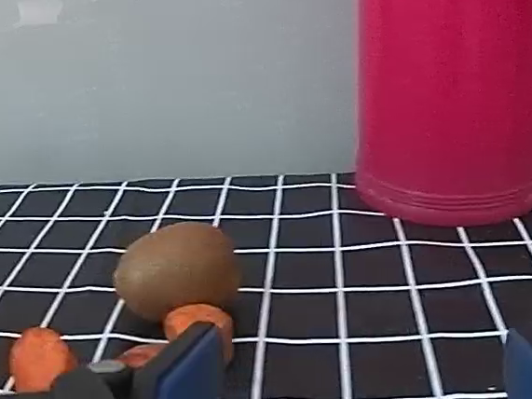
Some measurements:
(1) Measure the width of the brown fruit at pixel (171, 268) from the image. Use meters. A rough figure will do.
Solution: That'd be about 0.04 meters.
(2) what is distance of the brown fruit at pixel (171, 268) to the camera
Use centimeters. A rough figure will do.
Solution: The depth is 31 centimeters.
